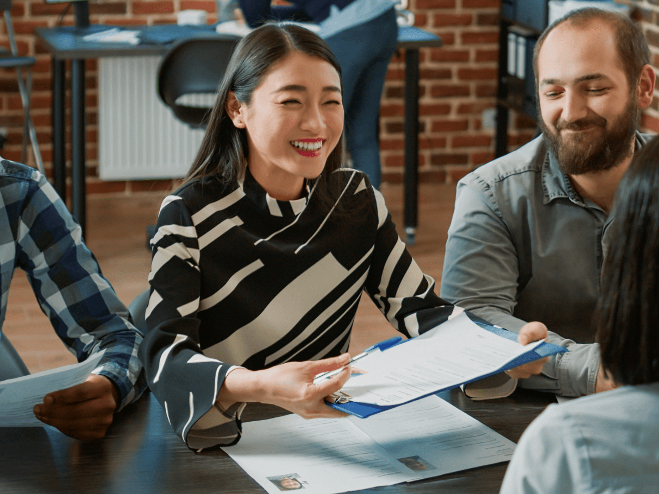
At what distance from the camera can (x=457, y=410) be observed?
1296 millimetres

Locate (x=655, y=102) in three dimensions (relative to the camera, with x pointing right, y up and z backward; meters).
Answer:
(1.24, 0.55, -3.71)

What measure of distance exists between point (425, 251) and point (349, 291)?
2.59 m

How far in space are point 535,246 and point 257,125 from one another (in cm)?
51

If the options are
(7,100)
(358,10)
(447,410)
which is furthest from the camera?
(7,100)

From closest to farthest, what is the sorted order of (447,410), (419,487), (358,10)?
(419,487) → (447,410) → (358,10)

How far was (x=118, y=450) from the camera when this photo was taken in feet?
3.86

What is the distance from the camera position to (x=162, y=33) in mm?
4058

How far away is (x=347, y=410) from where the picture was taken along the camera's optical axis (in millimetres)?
1114

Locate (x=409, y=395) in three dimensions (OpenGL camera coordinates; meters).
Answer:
(0.09, -0.17, -1.12)

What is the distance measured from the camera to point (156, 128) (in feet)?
15.3

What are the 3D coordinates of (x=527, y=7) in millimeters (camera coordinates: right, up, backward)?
(913, 1105, -4494)

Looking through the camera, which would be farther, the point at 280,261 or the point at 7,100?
the point at 7,100

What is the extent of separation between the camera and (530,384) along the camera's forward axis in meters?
1.36

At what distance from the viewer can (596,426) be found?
706 millimetres

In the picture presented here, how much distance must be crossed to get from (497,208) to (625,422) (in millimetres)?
946

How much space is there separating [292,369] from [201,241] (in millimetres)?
349

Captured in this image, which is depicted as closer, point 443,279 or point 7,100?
point 443,279

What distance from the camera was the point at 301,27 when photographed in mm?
1494

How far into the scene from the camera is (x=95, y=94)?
4642 millimetres

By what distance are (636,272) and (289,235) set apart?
2.68 ft

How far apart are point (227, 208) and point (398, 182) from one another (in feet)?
12.0

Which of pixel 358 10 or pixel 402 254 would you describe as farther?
pixel 358 10
